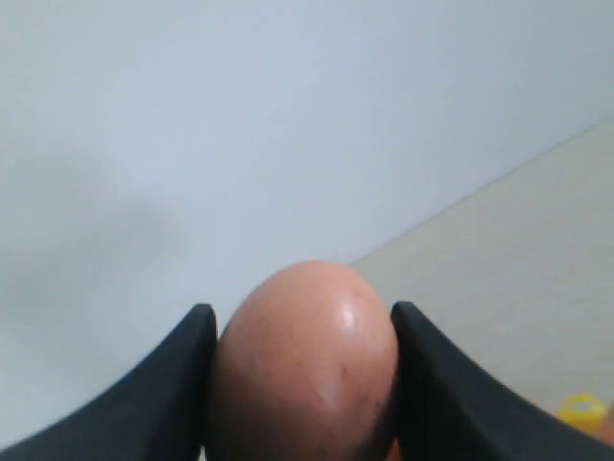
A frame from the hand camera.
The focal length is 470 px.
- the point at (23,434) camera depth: 22.3 inches
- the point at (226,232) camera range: 19.7 inches
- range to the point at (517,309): 14.9 inches
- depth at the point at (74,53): 15.9 inches
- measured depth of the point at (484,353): 14.4 inches
